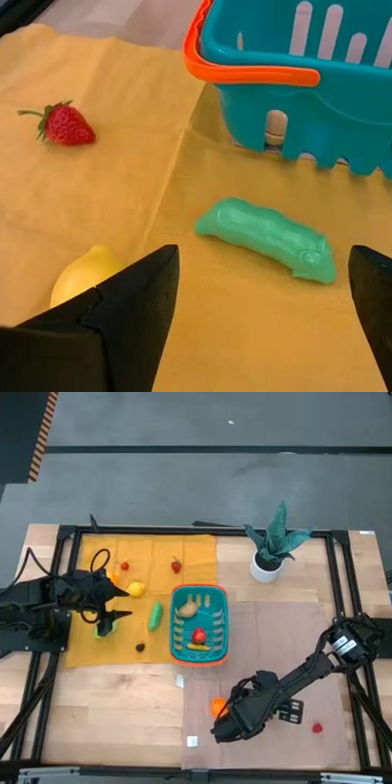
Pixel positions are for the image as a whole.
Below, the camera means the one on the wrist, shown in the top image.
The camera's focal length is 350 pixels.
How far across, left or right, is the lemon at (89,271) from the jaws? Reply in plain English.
0.083 m to the left.

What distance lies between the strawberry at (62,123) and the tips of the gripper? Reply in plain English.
0.216 m, roughly.

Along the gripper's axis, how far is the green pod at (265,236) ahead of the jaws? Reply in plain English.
Still 0.092 m.

